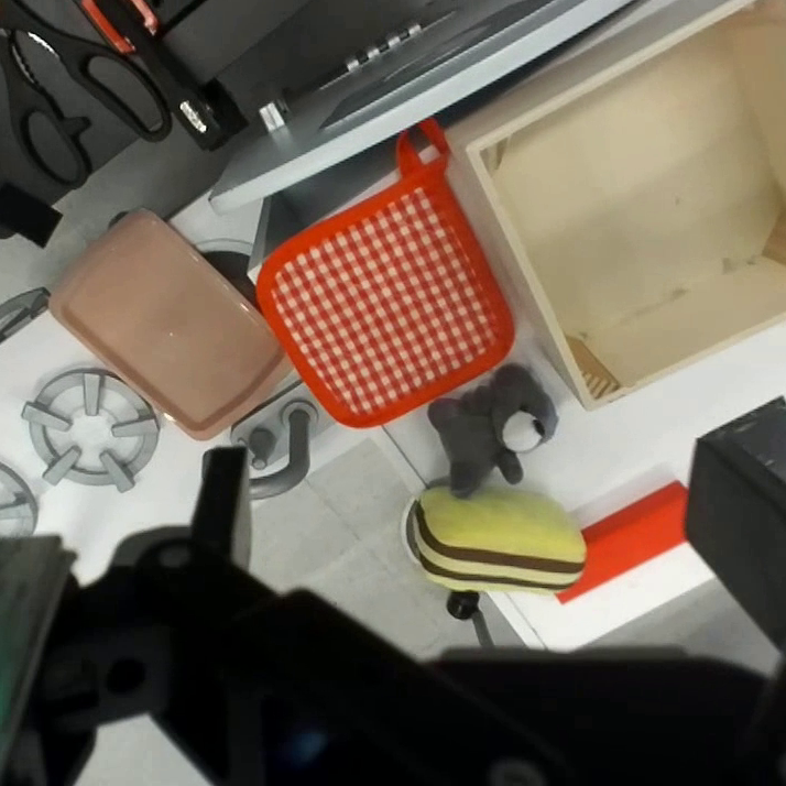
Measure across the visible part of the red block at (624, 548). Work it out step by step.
Physical span ≈ 3.2 cm
Edges: (608, 516), (634, 568)
Apparent span = √((634 - 608)² + (568 - 516)²) = 58 px
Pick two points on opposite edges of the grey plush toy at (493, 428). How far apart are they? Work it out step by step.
Physical span ≈ 5.2 cm
Edges: (472, 388), (520, 480)
Apparent span = √((520 - 472)² + (480 - 388)²) = 104 px
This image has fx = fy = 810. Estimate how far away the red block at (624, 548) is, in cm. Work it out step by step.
Distance from the camera = focal length × physical span / apparent span = 810 × 3.2 / 58 = 44.7 cm
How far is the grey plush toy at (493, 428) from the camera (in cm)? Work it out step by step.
Distance from the camera = focal length × physical span / apparent span = 810 × 5.2 / 104 = 40.5 cm
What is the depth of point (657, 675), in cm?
9.3
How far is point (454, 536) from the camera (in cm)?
39.6
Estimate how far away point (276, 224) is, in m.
0.434
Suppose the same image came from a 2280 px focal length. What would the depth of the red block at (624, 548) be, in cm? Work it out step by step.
Distance from the camera = focal length × physical span / apparent span = 2280 × 3.2 / 58 = 125.8 cm
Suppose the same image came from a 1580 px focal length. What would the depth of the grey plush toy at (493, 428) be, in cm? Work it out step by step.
Distance from the camera = focal length × physical span / apparent span = 1580 × 5.2 / 104 = 79.0 cm
